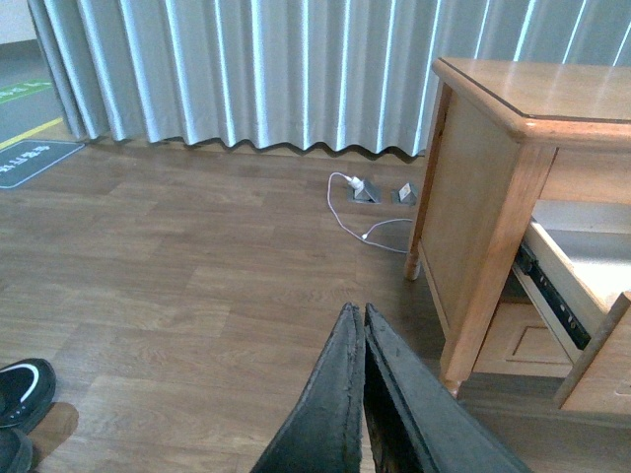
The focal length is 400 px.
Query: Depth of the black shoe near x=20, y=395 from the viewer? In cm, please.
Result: 61.7 cm.
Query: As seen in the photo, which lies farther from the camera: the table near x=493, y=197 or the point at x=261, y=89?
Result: The point at x=261, y=89.
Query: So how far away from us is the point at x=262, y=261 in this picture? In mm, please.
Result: 1074 mm.
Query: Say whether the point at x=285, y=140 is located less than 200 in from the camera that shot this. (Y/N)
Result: Y.
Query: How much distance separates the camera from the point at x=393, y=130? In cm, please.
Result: 176.6 cm.
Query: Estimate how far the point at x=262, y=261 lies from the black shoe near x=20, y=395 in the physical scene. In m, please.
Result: 0.592 m.
